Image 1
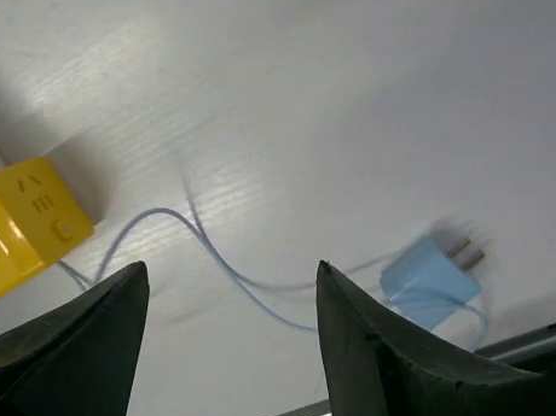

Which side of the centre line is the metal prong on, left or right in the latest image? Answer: right
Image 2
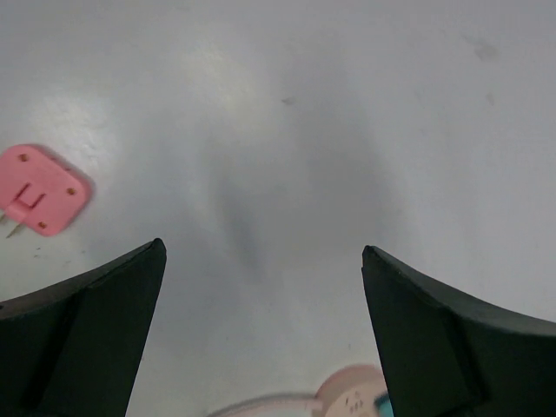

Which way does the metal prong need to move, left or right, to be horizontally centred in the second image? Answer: right
